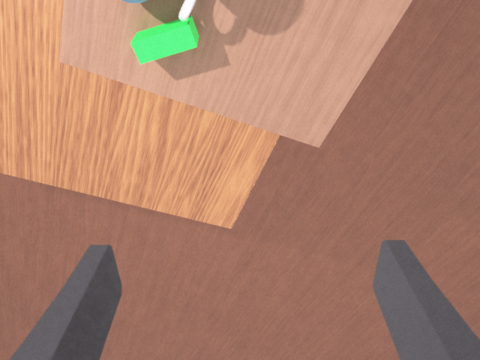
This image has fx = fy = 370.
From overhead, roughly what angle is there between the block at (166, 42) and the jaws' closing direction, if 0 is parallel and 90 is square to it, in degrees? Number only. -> 15
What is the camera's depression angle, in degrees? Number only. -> 50
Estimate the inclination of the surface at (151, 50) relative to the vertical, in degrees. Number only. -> 90
